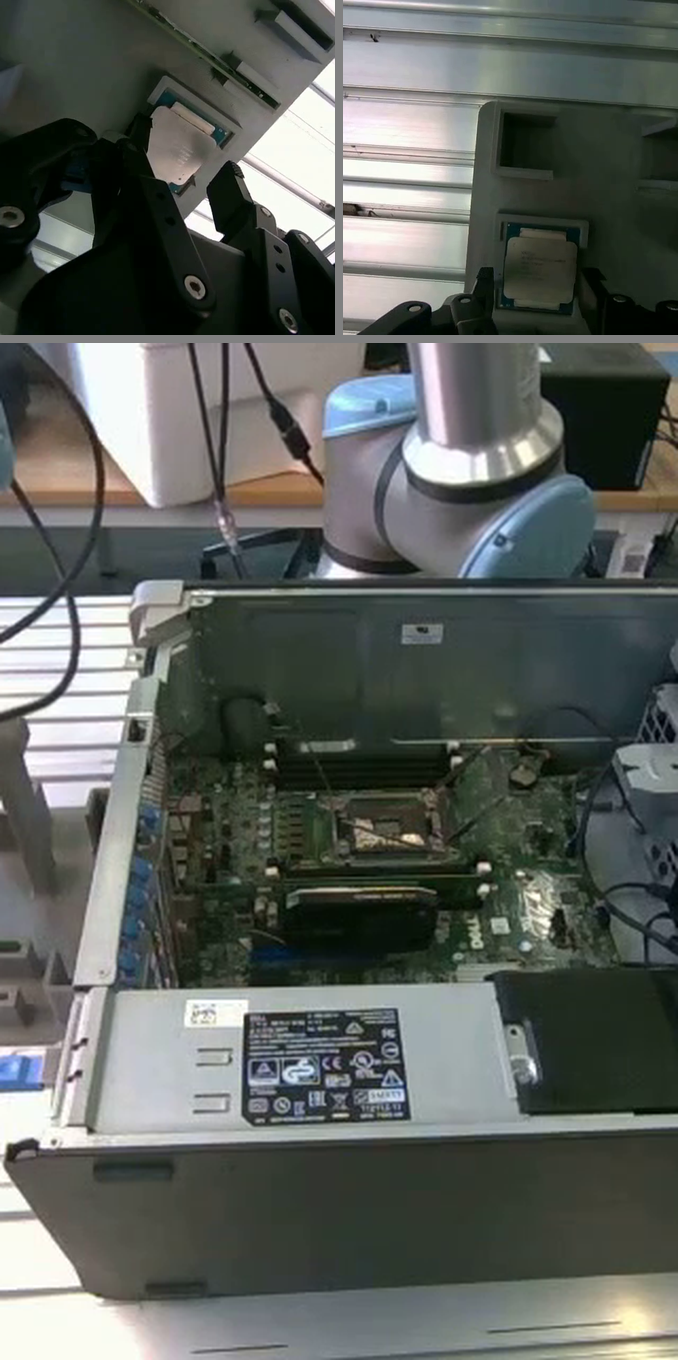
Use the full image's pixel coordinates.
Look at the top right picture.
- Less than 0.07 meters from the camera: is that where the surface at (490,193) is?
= no
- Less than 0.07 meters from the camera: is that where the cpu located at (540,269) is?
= no
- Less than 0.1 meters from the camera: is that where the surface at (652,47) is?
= no
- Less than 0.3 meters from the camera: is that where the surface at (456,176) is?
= yes
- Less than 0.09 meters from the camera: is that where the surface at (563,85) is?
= no
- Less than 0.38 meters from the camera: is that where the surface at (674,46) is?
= yes
